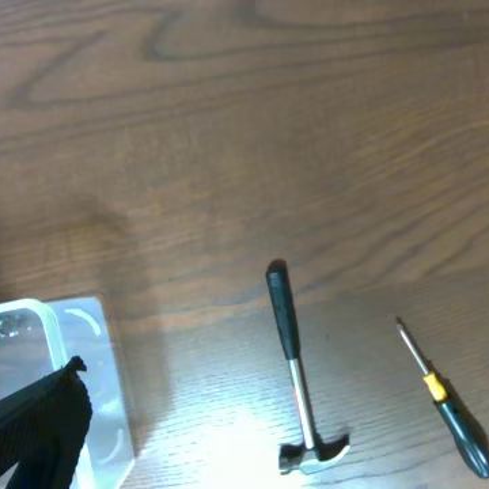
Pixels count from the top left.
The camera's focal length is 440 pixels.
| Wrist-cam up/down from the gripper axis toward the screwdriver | down |
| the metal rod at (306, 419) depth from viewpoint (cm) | 39 |
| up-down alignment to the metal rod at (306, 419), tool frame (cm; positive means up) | -24 |
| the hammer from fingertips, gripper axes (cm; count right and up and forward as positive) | (1, -26, 20) |
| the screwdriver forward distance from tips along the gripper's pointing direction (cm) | 19 |
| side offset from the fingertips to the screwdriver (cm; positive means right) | 15 |
